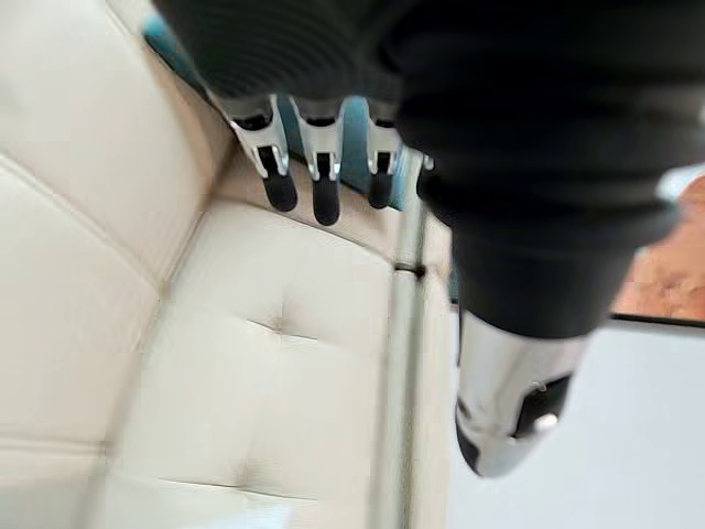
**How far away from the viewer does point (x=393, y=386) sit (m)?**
~0.647m

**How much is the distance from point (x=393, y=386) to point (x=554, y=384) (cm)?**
~60.7cm

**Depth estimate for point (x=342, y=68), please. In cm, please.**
~6.4cm

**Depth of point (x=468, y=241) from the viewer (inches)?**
~2.5in

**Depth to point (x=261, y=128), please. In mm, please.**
~126mm

